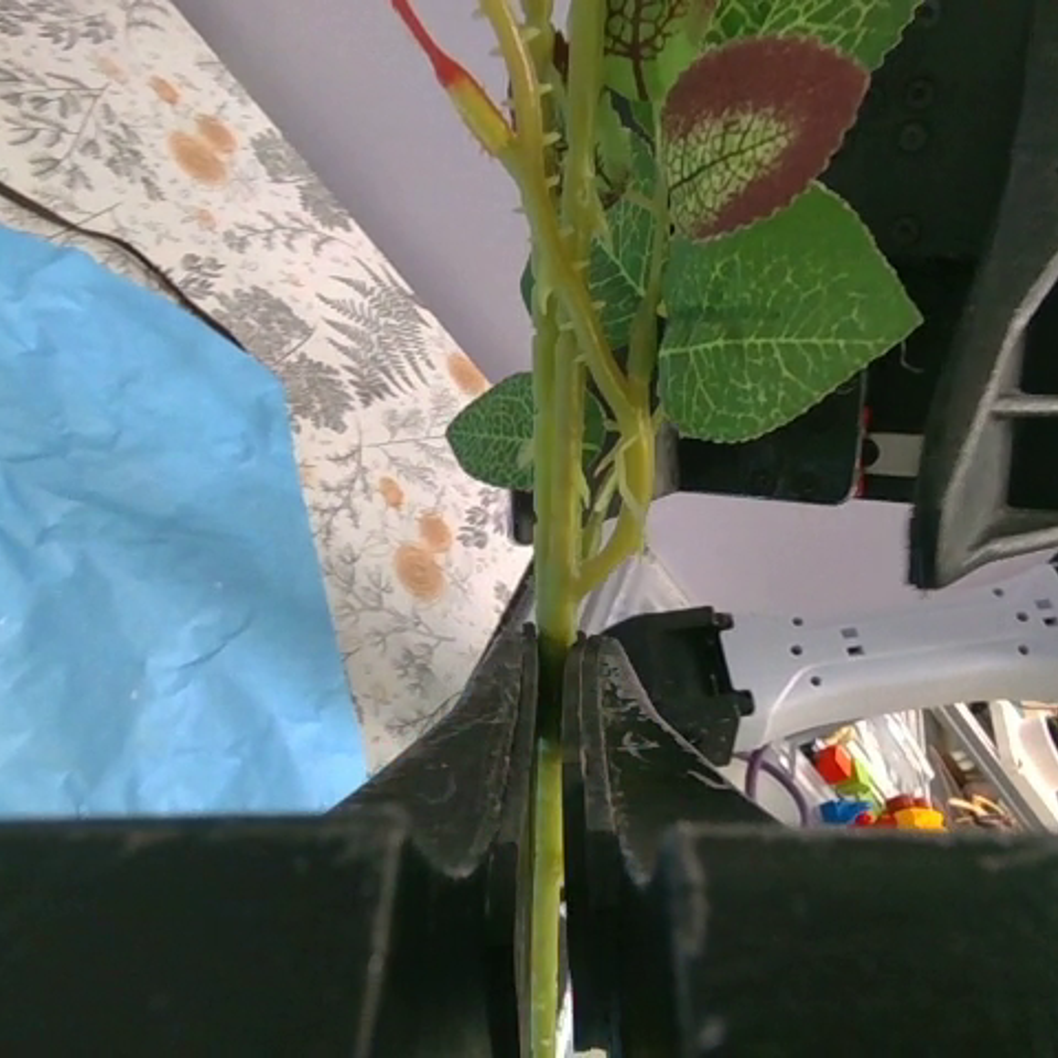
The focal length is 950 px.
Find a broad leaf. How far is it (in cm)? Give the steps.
Pixel: (783, 292)
Edge pixels: (660, 376), (875, 247)
Span in pixels = sqrt((875 - 660)**2 + (376 - 247)**2) = 251 px
Real span ~ 3.0 cm
Depth = focal length * real span / span in pixels = 950 * 3.0 / 251 = 11.4 cm
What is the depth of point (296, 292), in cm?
61.6
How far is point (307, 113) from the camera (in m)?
0.71
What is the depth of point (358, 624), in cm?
51.9
